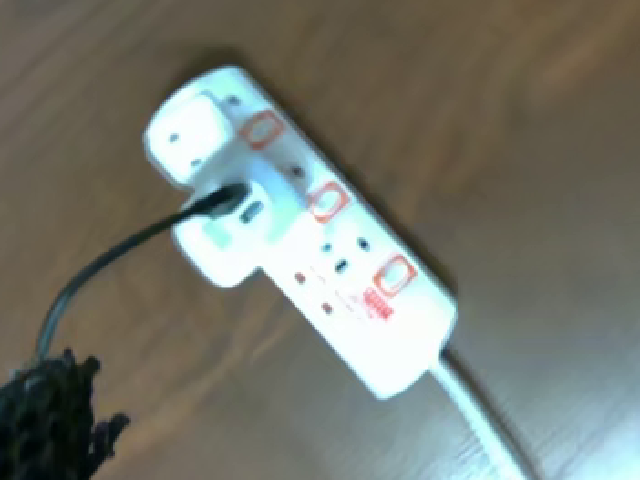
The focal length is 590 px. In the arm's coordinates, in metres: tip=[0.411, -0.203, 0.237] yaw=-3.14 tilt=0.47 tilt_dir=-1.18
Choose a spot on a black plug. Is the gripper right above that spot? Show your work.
Black plug: pixel (227, 198)
Spot straight below the gripper: (448, 233)
Offset right in the image ≈ -0.105 m
Offset up in the image ≈ 0.021 m
Image right, in the arm's axes = (cos(yaw), sin(yaw)) = (cos(-3.14), sin(-3.14)) = (-1.000, -0.002)
Image up, in the arm's axes = (-sin(yaw), cos(yaw)) = (0.002, -1.000)
Move = offset right × image right + offset up × image up = -0.105 × (-1.000, -0.002) + 0.021 × (0.002, -1.000) = (0.105, -0.021) m
New position = tip + move = (0.411, -0.203) + (0.105, -0.021) = (0.516, -0.224) m
Distance to move = √(0.105² + (-0.021)²) = 0.107 m
Lined up (within 0.02 m)? 0.107 ≥ 0.02, so no
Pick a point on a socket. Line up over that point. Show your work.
Socket: pixel (316, 254)
Spot straight below the gripper: (448, 233)
Offset right in the image ≈ -0.070 m
Offset up in the image ≈ -0.011 m
Image right, in the arm's axes = (cos(yaw), sin(yaw)) = (cos(-3.14), sin(-3.14)) = (-1.000, -0.002)
Image up, in the arm's axes = (-sin(yaw), cos(yaw)) = (0.002, -1.000)
Move = offset right × image right + offset up × image up = -0.070 × (-1.000, -0.002) + (-0.011) × (0.002, -1.000) = (0.070, 0.011) m
New position = tip + move = (0.411, -0.203) + (0.070, 0.011) = (0.481, -0.192) m
Distance to move = √(0.070² + 0.011²) = 0.071 m
Lined up before moving (within 0.02 m)? 0.071 ≥ 0.02, so no
